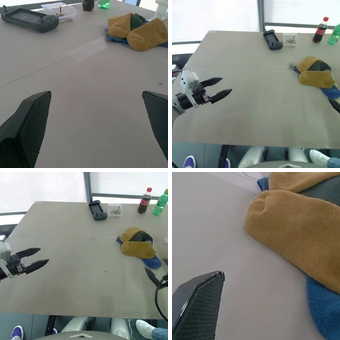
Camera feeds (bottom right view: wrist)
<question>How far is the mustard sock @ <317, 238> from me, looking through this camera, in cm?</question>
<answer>22.3</answer>
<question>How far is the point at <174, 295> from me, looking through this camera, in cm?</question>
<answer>7.6</answer>
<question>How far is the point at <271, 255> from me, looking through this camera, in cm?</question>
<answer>23.9</answer>
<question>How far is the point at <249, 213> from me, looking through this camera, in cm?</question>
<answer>26.0</answer>
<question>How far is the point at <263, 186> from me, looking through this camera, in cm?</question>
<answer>31.1</answer>
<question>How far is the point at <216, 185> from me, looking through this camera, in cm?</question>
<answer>31.7</answer>
